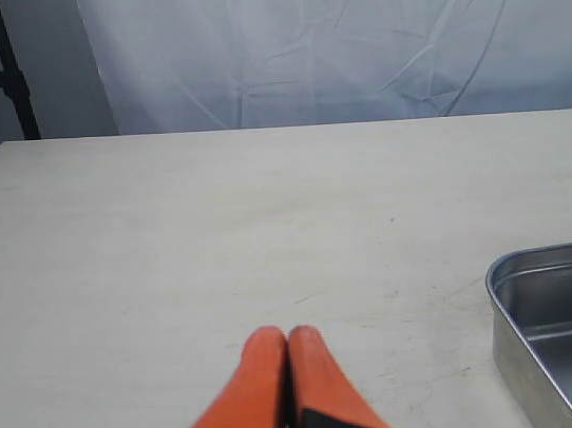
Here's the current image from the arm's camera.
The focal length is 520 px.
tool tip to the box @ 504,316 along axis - 14.4 cm
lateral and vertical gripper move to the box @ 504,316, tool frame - right: 11.8 cm, down: 7.0 cm
